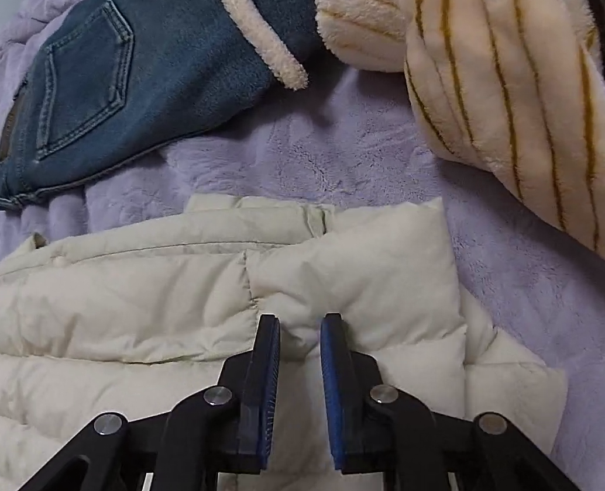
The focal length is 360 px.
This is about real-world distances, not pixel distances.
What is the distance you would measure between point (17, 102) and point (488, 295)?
44.9 cm

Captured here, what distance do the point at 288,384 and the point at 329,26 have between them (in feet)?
0.531

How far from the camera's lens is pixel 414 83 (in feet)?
0.398

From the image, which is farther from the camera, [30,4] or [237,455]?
[30,4]

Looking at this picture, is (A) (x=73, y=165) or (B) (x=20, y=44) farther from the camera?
(B) (x=20, y=44)

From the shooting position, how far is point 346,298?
127mm

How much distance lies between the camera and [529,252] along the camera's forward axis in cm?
14.4

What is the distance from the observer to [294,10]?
0.179 m

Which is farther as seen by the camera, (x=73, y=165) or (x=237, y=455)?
(x=73, y=165)

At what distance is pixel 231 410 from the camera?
0.075 metres

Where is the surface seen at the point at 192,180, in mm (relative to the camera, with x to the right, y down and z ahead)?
(-71, -42, 223)

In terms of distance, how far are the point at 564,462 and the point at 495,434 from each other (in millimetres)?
104

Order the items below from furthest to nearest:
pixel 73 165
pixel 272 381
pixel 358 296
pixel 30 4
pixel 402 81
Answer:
pixel 30 4 → pixel 73 165 → pixel 402 81 → pixel 358 296 → pixel 272 381

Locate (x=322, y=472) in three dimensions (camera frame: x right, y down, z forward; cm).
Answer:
(0.8, 8.4, 11.5)

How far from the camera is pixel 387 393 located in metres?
0.079

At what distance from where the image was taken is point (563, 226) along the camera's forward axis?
0.381 feet

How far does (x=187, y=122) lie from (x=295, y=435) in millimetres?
193

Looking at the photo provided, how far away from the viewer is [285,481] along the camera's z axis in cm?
11.6

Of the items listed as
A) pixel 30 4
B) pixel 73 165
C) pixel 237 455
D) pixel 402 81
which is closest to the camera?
pixel 237 455

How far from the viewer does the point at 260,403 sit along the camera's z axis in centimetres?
7.7

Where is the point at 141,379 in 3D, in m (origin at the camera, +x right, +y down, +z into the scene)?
(-0.066, 0.056, 0.133)

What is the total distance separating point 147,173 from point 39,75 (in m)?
0.189

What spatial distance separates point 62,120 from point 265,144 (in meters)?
0.193
